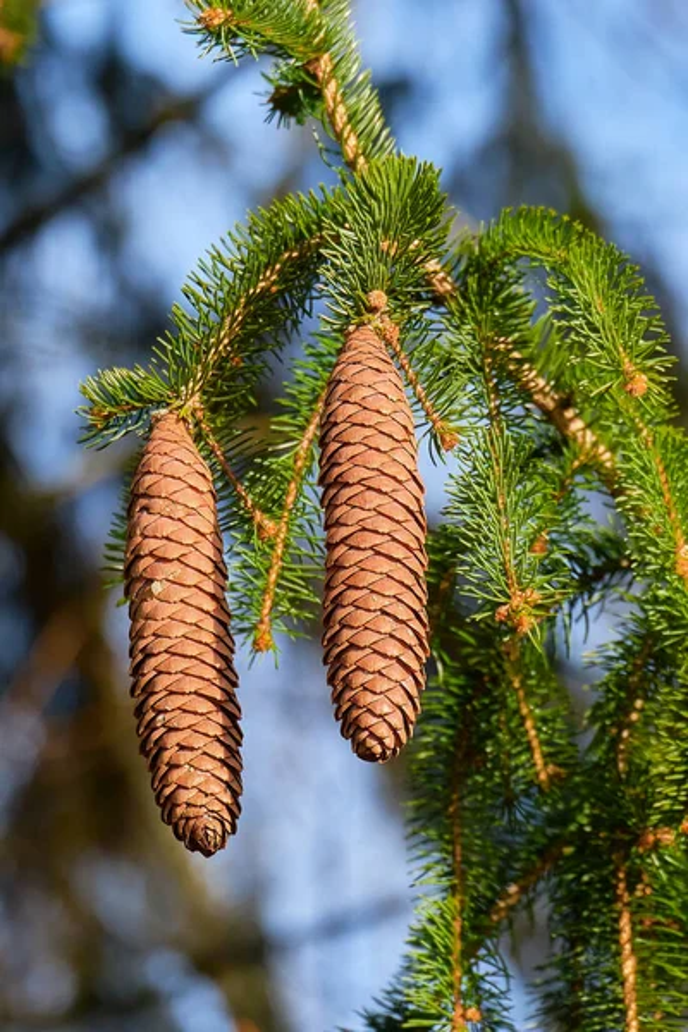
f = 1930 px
Input: Determine the distance from the hanging pine cone at 183,640 to the brown twig at 284,532. [mm] Digits only.
Output: 67
Input: Find out if the hanging pine cone at 183,640 is farther than 200 millimeters from the camera
Output: Yes.
Input: So how far away from us is the brown twig at 284,532 in this picture? [mm] Digits only.
Output: 599
